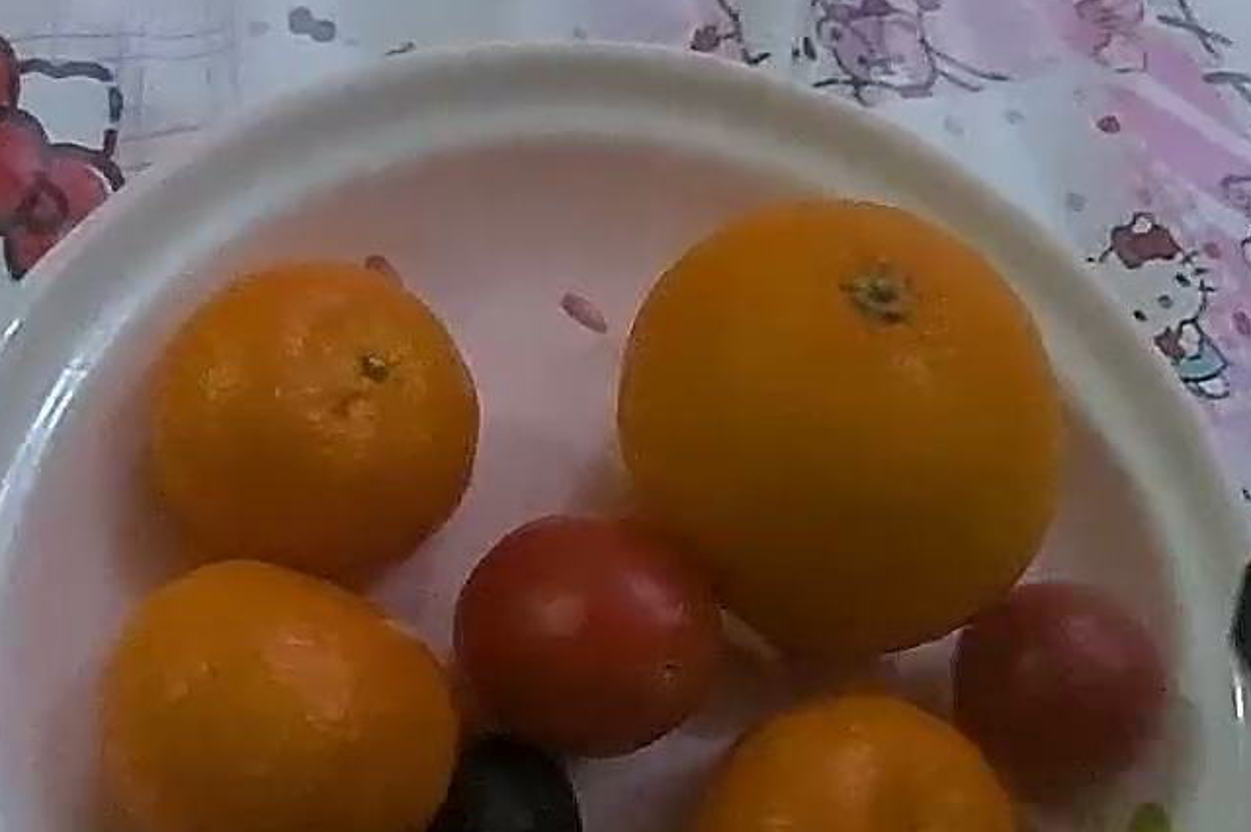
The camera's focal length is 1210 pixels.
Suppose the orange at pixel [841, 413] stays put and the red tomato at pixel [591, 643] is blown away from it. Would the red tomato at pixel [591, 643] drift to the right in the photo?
No.
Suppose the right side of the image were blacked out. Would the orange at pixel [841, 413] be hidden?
Yes.
